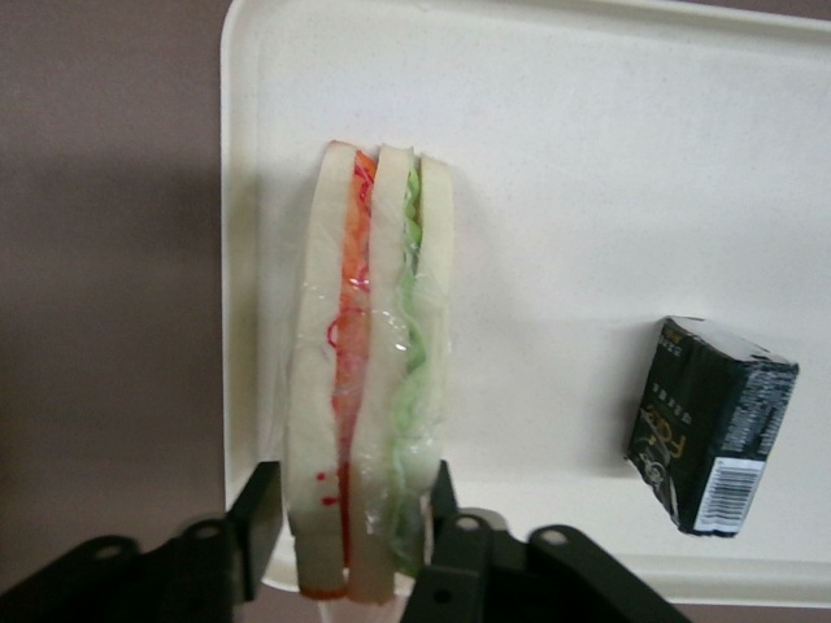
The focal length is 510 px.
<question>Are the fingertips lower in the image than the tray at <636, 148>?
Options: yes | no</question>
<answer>yes</answer>
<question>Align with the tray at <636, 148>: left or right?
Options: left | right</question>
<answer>right</answer>
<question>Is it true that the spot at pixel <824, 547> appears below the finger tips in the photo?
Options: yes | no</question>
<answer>yes</answer>
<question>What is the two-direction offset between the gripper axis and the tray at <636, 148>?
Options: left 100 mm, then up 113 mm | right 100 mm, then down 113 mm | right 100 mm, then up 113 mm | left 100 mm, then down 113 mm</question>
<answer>right 100 mm, then up 113 mm</answer>
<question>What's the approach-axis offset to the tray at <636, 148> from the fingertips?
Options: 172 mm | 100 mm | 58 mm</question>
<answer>58 mm</answer>
